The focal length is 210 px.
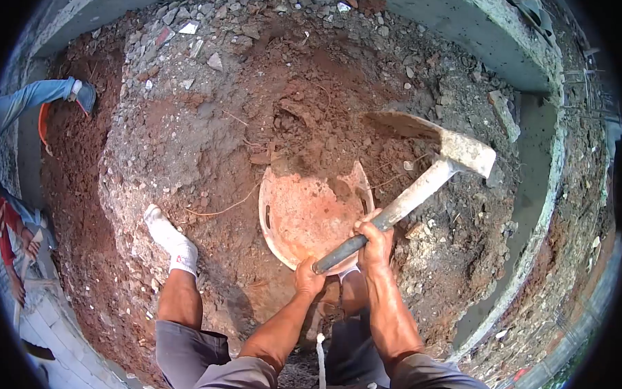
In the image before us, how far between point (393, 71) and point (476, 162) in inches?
17.44

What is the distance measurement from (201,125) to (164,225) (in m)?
0.303

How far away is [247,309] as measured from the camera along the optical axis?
704mm

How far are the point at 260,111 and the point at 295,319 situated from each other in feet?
1.897

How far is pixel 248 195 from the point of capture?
2.278 ft

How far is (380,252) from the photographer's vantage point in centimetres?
35.5

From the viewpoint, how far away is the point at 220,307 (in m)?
0.691

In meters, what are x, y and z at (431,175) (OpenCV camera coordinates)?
(0.180, -0.027, 0.278)

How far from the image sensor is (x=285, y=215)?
2.672ft

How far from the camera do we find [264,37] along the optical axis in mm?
451

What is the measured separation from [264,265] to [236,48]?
0.802 metres

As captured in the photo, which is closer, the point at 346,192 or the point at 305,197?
the point at 346,192

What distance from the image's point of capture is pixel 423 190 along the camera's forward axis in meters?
0.292

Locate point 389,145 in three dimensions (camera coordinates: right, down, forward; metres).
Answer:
(0.267, -0.163, 0.667)

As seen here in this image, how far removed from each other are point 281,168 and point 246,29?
49.1cm

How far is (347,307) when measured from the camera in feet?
1.875

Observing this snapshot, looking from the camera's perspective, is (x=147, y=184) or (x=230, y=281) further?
(x=230, y=281)

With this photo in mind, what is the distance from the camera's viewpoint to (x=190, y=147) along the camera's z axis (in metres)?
0.477

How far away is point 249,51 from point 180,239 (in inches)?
22.46

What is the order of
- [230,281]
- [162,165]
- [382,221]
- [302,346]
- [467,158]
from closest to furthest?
[467,158], [382,221], [162,165], [302,346], [230,281]

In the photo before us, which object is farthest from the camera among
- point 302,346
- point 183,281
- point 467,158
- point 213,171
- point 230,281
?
point 230,281

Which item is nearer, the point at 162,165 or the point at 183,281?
the point at 183,281

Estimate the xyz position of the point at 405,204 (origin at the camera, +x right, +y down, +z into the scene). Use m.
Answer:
(0.153, 0.016, 0.319)
